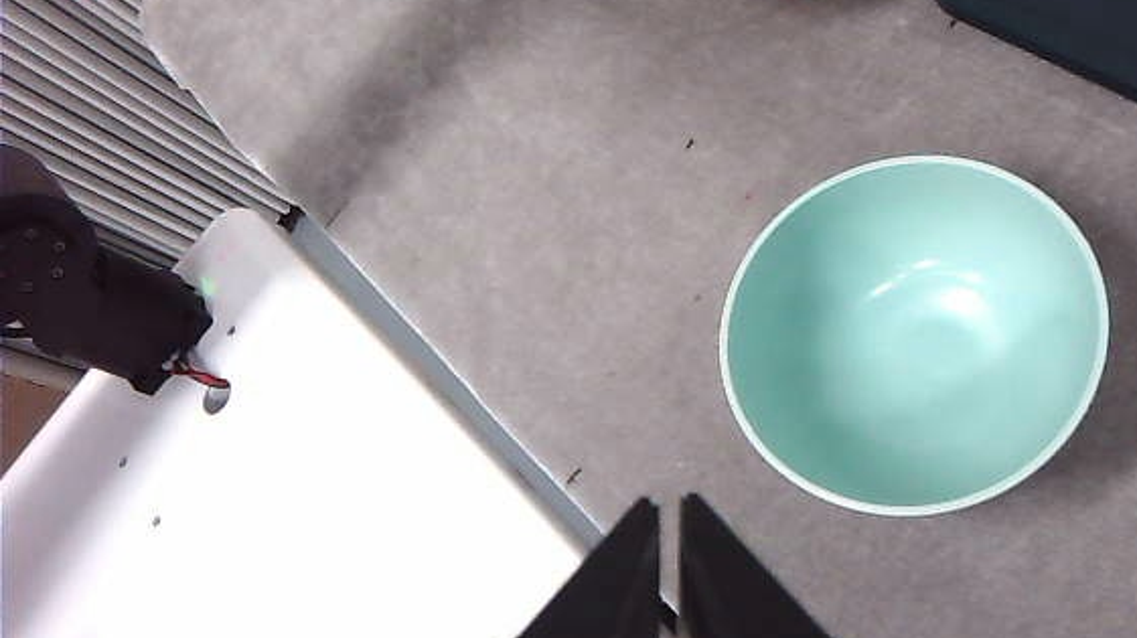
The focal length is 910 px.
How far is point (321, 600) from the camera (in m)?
0.416
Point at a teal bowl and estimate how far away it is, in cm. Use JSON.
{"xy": [917, 314], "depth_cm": 33.9}
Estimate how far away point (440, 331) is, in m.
0.440
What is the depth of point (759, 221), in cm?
38.7
